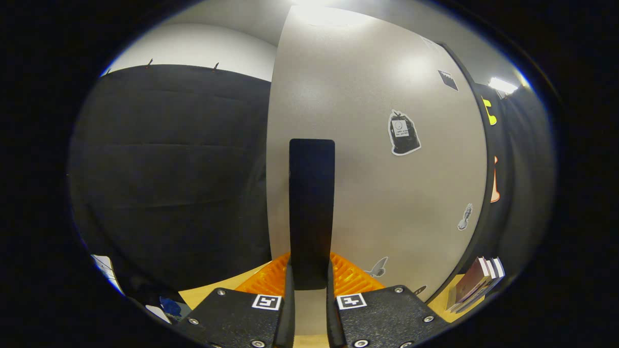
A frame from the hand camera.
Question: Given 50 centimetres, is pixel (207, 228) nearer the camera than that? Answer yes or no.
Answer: No

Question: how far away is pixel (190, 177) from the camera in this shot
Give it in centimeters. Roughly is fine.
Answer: 81 centimetres

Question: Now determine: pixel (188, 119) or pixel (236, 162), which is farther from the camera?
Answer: Pixel (236, 162)

